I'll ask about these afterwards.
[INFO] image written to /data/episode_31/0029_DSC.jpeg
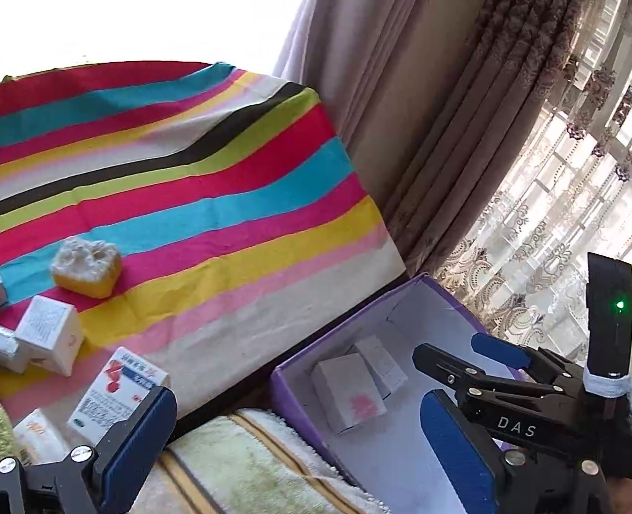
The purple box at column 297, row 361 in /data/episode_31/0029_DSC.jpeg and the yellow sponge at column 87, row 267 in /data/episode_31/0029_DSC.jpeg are 0.208 m apart.
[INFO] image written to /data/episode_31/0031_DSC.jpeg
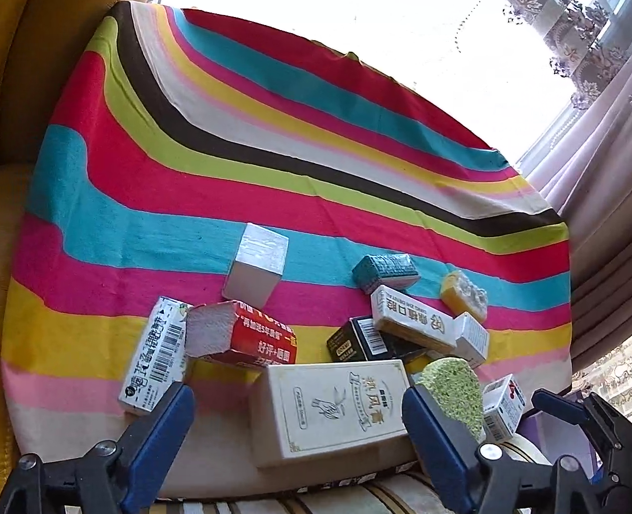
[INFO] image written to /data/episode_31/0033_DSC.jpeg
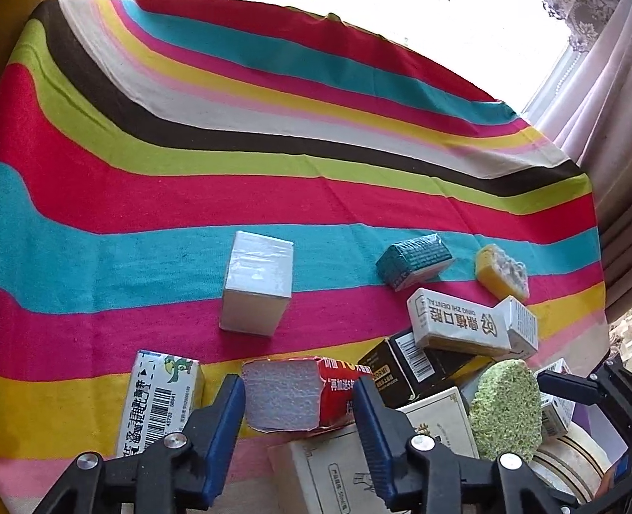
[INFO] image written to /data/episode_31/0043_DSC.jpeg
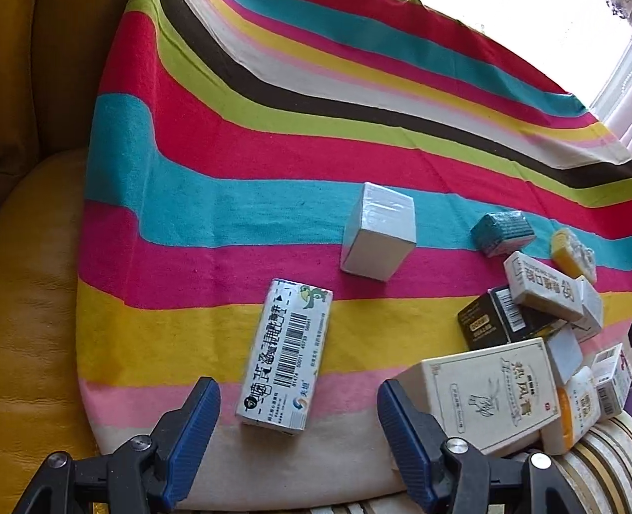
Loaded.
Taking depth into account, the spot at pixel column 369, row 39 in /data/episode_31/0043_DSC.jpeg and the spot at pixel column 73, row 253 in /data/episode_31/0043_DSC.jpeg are 0.503 m apart.
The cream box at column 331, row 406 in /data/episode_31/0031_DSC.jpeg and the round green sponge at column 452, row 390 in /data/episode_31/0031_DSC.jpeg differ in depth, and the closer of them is the cream box.
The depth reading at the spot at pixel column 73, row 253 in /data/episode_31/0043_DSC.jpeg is 0.149 m.
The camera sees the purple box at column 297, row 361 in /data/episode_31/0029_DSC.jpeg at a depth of 0.270 m.
